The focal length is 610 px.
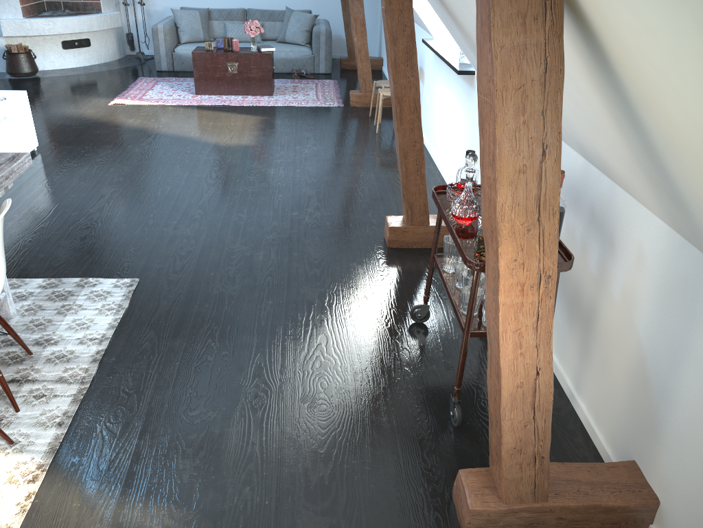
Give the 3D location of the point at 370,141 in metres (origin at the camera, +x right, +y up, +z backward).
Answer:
(0.18, 1.17, -5.81)

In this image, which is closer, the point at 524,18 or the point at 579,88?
the point at 524,18

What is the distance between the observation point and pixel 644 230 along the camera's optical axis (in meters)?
2.03

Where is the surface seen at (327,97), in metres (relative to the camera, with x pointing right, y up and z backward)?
(-0.29, 1.99, -7.31)

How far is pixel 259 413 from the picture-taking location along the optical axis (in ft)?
8.11

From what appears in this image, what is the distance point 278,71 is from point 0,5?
3606mm

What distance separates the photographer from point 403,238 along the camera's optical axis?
379 cm

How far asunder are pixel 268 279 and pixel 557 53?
7.87 ft

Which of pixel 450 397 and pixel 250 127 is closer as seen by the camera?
pixel 450 397

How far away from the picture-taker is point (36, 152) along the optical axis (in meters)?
5.25

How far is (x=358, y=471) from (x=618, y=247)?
1.24 metres

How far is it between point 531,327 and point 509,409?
0.28 metres

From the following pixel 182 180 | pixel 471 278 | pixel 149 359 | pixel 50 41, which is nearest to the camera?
pixel 471 278

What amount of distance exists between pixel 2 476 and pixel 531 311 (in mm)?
1899

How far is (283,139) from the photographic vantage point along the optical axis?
5.77 m

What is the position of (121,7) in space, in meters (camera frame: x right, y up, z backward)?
(-3.46, 3.85, -9.16)

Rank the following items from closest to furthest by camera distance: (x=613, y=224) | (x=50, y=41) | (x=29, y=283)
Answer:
(x=613, y=224), (x=29, y=283), (x=50, y=41)

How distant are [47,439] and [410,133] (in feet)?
7.80

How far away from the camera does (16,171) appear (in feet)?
8.94

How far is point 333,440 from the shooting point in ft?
7.72

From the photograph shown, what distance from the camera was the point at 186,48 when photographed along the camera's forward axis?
8.36 meters

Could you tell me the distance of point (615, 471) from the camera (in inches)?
80.7
